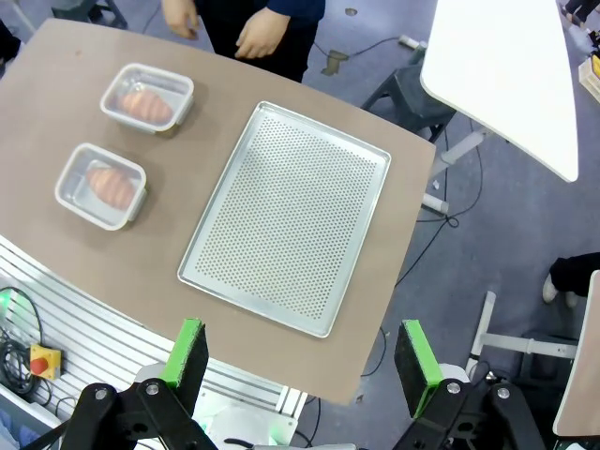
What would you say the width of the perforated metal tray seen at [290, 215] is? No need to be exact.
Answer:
31 centimeters
